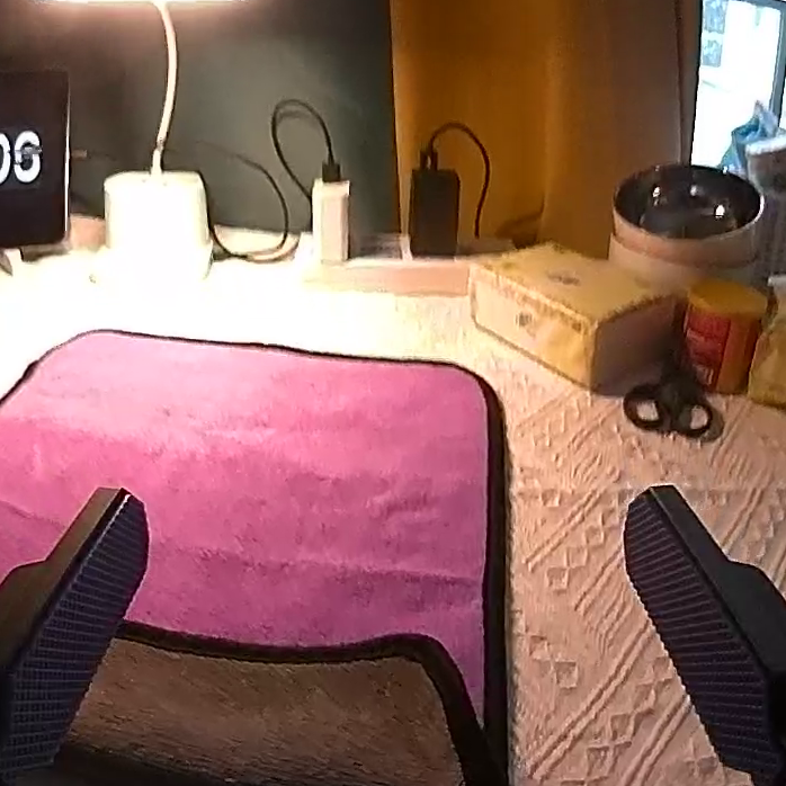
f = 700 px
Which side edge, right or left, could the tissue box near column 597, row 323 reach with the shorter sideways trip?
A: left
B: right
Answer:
B
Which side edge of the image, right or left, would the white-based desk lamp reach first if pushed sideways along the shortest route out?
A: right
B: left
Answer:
B
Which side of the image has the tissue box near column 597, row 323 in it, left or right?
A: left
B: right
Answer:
B
